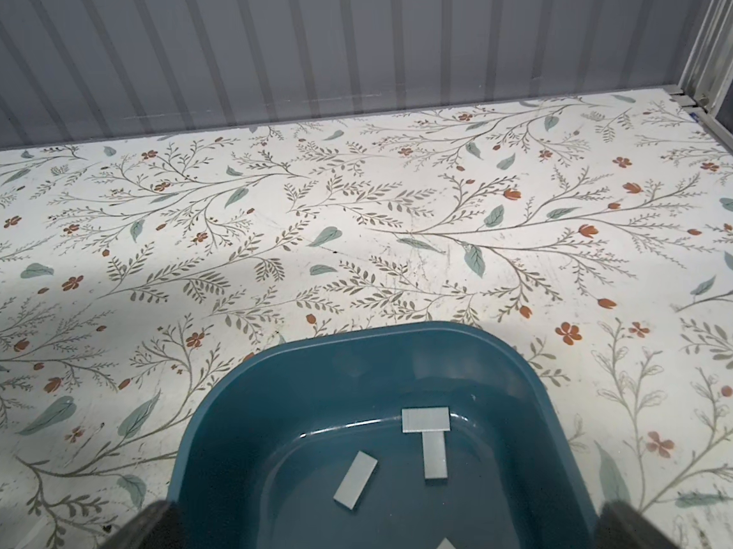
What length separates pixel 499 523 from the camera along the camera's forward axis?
0.208 m

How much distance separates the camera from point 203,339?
1.052 feet

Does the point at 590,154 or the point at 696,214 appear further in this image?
the point at 590,154

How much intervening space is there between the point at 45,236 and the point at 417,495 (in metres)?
0.418

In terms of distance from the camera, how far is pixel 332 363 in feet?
0.747

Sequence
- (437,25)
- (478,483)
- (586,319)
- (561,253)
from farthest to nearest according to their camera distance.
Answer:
(437,25) → (561,253) → (586,319) → (478,483)

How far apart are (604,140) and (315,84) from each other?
1.127ft

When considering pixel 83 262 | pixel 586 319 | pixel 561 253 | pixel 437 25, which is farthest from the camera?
pixel 437 25

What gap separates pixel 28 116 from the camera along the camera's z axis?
0.589m

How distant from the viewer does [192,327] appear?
330 millimetres

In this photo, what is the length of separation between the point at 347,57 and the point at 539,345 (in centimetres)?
40.3

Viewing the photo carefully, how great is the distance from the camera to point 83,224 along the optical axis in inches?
17.22

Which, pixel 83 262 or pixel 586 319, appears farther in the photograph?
pixel 83 262

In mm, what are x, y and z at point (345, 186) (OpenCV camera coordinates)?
(-20, -81, 429)

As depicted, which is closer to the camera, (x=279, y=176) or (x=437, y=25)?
(x=279, y=176)

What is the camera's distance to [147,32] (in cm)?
51.4

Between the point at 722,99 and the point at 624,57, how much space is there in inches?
4.98

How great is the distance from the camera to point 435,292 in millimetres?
323

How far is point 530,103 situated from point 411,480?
43.3cm

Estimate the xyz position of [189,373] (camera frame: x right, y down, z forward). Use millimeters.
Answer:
(-120, 64, 301)

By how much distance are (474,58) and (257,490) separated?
1.618ft

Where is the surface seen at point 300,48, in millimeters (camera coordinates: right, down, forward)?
(-77, -252, 519)

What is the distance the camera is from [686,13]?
47.6 centimetres
